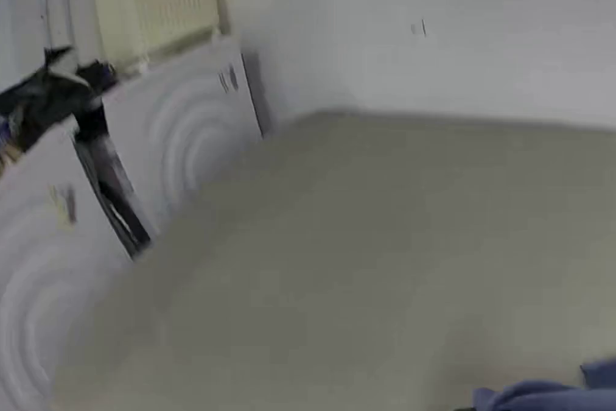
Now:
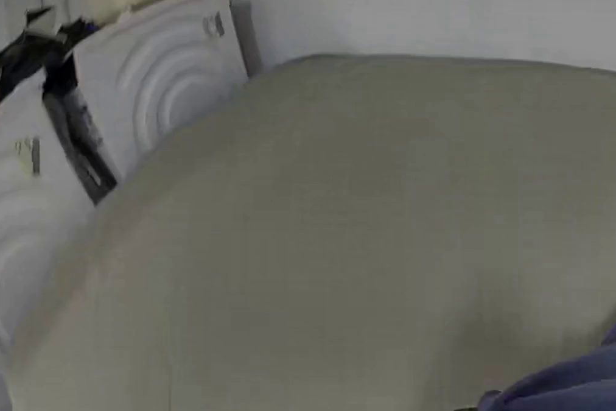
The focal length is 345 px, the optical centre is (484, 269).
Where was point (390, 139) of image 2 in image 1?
[417, 210]
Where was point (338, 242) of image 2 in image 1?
[398, 299]
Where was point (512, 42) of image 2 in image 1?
[502, 102]
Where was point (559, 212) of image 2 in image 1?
[552, 270]
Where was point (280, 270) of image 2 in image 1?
[357, 322]
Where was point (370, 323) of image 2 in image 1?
[435, 356]
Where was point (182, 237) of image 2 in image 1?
[255, 294]
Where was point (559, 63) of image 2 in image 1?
[542, 119]
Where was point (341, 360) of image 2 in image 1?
[420, 382]
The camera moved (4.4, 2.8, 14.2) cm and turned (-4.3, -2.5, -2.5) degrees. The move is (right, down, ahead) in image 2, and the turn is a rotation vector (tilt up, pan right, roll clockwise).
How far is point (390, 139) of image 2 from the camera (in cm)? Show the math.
In image 1: (417, 210)
Lens distortion: too large to triangulate
Estimated depth: about 45.3 cm
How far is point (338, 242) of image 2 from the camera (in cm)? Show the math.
In image 1: (398, 299)
Lens distortion: too large to triangulate
Estimated depth: about 31.2 cm
